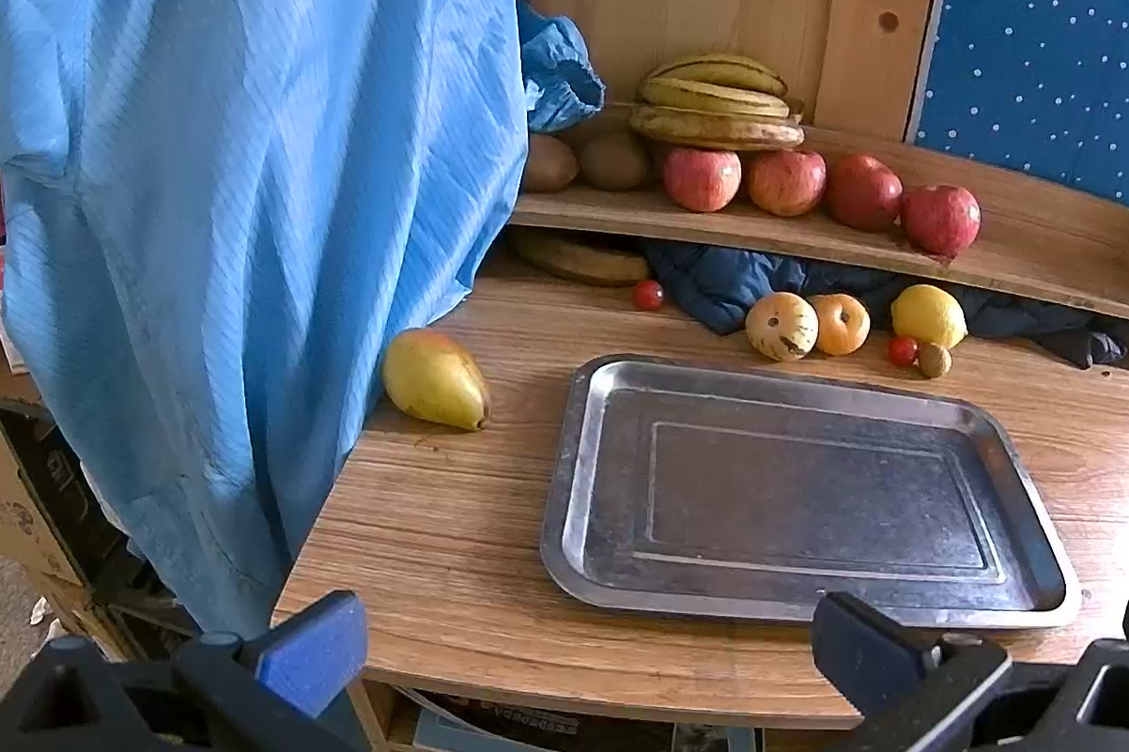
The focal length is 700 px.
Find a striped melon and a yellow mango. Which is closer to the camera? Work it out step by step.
Striped melon: at (781, 325), depth ≈ 47.8 cm
Yellow mango: at (434, 379), depth ≈ 39.2 cm
Depths: 39.2 < 47.8
Closer to the camera: yellow mango
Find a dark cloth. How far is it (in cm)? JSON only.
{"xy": [725, 285], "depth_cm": 53.0}
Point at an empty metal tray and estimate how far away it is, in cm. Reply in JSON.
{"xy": [800, 586], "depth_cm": 33.8}
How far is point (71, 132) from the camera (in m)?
0.28
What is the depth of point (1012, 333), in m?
0.56
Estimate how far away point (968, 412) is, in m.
0.44
